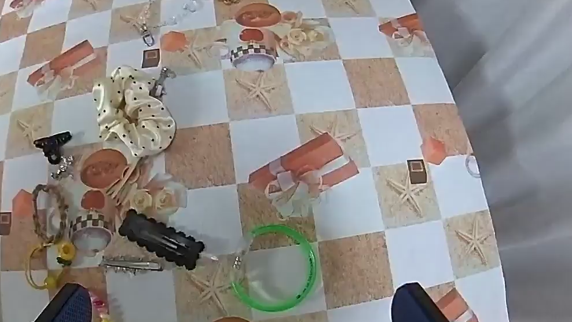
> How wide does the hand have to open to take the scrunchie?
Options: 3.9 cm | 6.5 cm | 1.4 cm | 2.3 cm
6.5 cm
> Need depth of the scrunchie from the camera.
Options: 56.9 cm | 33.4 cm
33.4 cm
